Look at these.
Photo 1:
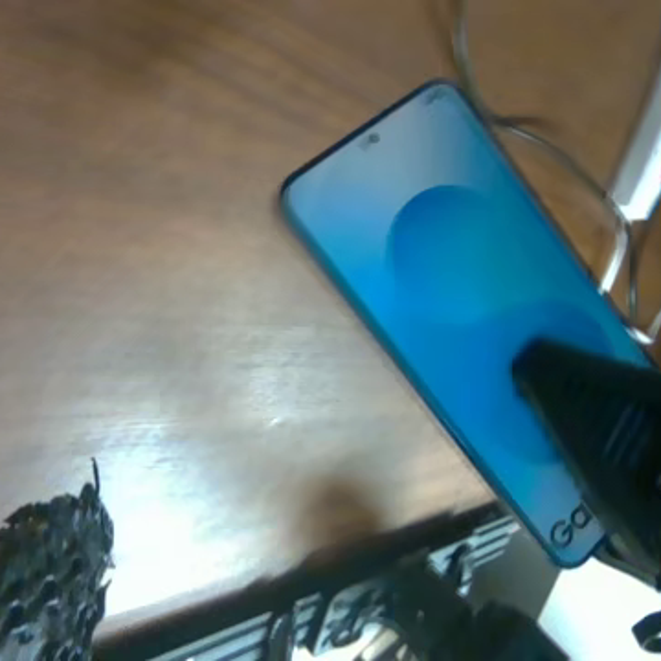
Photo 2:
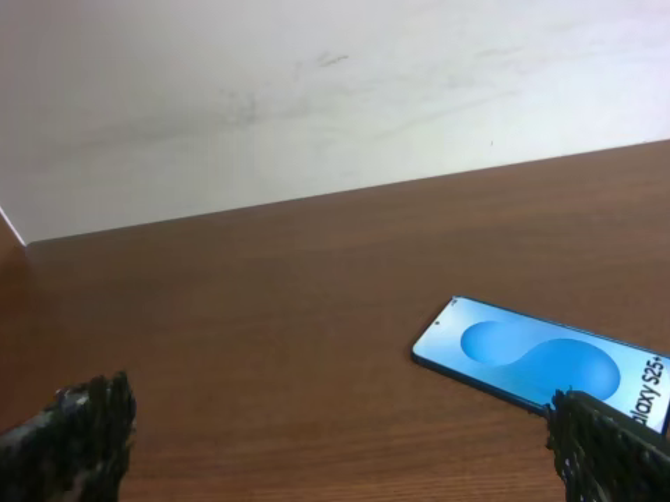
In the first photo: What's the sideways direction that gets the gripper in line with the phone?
Right.
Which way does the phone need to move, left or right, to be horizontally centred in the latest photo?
Left.
